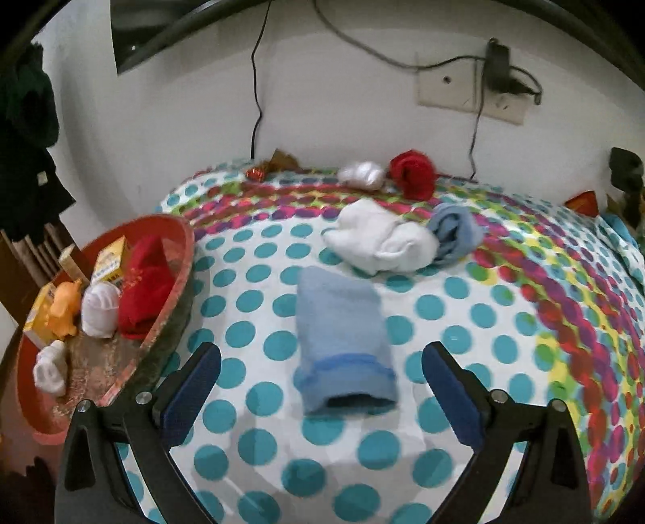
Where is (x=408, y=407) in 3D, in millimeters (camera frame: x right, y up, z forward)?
(52, -80, 127)

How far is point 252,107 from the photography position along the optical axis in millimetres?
352

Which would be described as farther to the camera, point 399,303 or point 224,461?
point 399,303

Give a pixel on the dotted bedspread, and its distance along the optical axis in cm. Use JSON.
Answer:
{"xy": [463, 306], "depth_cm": 17.2}

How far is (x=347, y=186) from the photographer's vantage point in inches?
13.07

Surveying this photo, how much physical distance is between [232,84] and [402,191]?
348 millimetres

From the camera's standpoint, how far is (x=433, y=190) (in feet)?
0.92

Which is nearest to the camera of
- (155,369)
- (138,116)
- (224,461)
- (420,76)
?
(224,461)

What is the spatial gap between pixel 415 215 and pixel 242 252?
196 millimetres

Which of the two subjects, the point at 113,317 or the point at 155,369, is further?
the point at 113,317

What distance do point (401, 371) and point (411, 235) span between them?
3.76 inches

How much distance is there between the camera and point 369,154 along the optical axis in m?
0.36

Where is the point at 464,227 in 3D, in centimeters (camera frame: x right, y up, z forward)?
(11.4, 3.7, 17.3)

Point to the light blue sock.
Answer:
[342,347]

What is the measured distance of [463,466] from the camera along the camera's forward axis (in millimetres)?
92

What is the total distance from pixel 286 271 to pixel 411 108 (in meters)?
0.30

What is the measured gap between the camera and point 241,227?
28.9cm

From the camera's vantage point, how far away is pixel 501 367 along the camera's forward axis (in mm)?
130

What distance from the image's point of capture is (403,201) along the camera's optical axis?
0.29 meters
